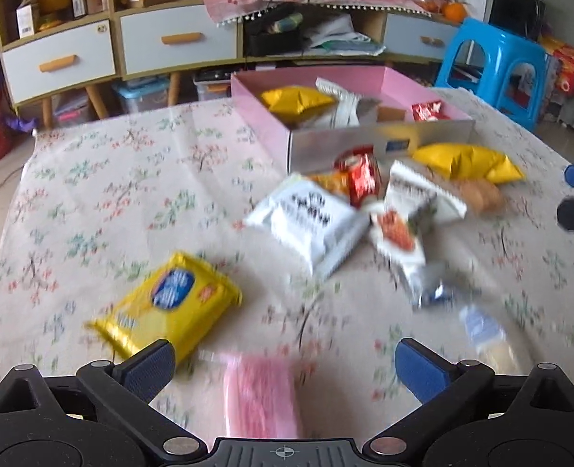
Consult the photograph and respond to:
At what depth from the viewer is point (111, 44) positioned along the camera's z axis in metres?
0.870

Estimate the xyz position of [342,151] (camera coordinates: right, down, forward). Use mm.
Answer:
(54, -80, 337)

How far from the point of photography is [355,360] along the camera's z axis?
20.1 centimetres

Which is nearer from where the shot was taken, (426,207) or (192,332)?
(192,332)

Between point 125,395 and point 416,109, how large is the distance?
17.96 inches

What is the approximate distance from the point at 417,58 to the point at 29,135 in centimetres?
159.0

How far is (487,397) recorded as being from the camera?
0.077 m

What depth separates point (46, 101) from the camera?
36.05 inches

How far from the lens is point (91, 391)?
7.3 centimetres

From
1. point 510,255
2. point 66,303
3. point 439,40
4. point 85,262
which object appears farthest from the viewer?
point 439,40

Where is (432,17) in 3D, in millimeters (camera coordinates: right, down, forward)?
(584, -886, 1150)

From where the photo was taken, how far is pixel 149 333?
185 millimetres

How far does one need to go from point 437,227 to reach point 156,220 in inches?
9.56

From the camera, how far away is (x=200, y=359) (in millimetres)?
198

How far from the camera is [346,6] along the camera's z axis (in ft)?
3.438

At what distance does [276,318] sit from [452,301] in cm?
12.9

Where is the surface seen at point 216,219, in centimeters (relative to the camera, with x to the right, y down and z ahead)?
(-5.9, -1.2, 29.1)

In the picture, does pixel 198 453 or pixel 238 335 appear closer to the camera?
pixel 198 453

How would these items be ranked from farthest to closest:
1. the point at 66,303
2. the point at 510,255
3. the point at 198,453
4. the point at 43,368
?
1. the point at 510,255
2. the point at 66,303
3. the point at 43,368
4. the point at 198,453

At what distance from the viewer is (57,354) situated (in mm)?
187

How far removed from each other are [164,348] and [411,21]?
144.2 centimetres

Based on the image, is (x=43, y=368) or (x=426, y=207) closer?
(x=43, y=368)
